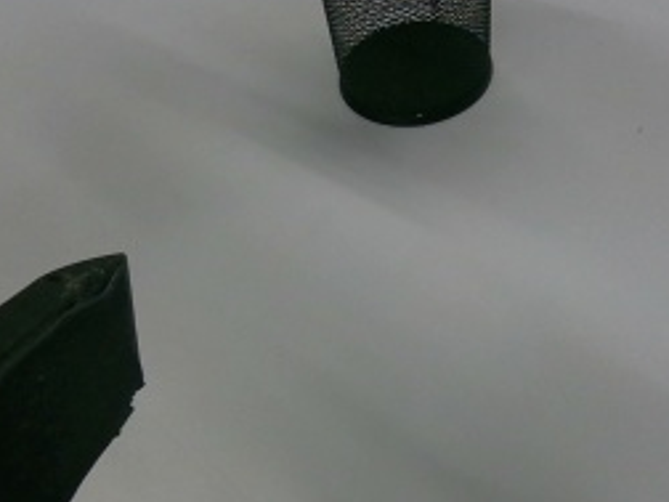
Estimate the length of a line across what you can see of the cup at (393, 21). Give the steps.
Physical size ≈ 7.5 cm
Endpoints: (327, 23), (489, 20)
Apparent size = √((489 − 327)² + (23 − 20)²) = 162 px
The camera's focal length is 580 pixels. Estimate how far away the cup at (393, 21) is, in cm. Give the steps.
Depth = focal length × physical size ÷ apparent size = 580 × 7.5 ÷ 162 = 26.9 cm
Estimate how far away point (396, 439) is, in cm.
20.1
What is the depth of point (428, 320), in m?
0.226
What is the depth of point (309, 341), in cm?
22.9
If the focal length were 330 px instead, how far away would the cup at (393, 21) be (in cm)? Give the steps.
Depth = focal length × physical size ÷ apparent size = 330 × 7.5 ÷ 162 = 15.3 cm
